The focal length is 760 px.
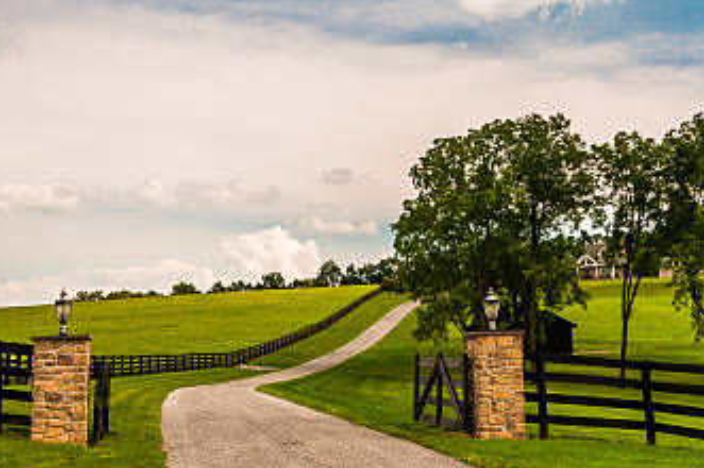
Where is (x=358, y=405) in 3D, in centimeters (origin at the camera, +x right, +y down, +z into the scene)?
(30, 586, 2715)

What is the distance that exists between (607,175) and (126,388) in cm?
2834

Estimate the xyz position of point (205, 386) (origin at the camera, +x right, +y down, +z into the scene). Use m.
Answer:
(-6.87, 7.14, 38.01)

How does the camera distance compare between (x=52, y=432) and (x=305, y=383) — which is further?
(x=305, y=383)

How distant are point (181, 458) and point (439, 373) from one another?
5.93 m

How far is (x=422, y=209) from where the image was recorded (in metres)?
45.2

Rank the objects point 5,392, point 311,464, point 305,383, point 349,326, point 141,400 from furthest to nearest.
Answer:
point 349,326
point 305,383
point 141,400
point 5,392
point 311,464

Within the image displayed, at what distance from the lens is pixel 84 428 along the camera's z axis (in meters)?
15.7

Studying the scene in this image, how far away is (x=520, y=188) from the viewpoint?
1721 inches

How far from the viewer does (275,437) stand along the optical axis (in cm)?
1752

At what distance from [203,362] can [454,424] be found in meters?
36.1

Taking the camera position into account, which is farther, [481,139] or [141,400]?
[481,139]

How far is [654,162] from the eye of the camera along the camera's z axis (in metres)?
41.7

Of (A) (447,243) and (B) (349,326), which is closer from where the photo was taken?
(A) (447,243)

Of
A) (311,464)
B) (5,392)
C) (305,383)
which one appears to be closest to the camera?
(311,464)

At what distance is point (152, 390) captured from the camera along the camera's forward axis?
34.1 meters

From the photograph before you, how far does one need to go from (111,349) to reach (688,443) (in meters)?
52.6

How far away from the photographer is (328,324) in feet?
257

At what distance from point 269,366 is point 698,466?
4188 cm

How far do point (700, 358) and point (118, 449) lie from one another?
45.2 meters

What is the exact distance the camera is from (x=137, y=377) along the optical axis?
43268 millimetres

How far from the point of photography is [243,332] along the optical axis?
241 ft

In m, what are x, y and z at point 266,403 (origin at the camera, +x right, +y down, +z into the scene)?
(-2.86, 5.79, 27.50)
